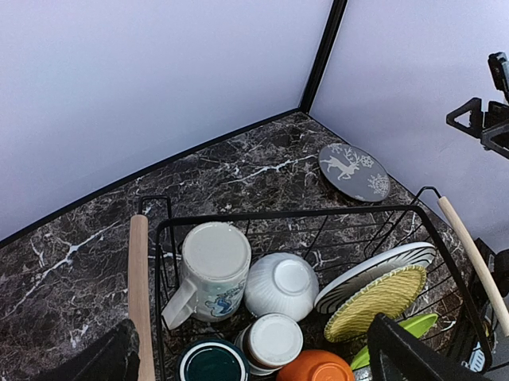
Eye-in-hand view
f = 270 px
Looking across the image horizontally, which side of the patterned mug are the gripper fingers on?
Right.
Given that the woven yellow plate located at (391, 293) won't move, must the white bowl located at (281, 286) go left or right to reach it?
Right.
